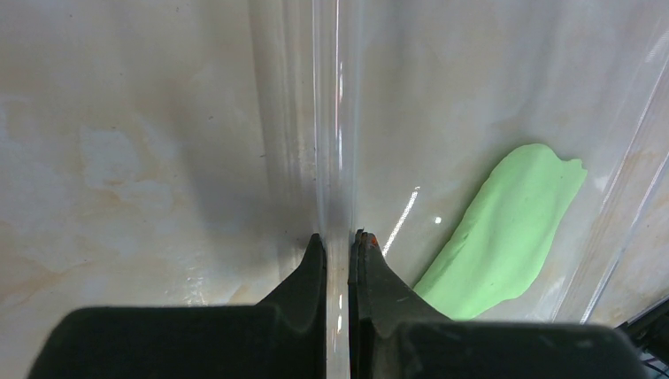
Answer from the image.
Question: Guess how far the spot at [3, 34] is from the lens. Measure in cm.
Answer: approx. 8.3 cm

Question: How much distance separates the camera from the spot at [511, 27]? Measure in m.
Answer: approx. 0.148 m

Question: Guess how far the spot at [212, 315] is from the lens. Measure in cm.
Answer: approx. 3.4 cm

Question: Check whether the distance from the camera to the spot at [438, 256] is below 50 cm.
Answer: yes

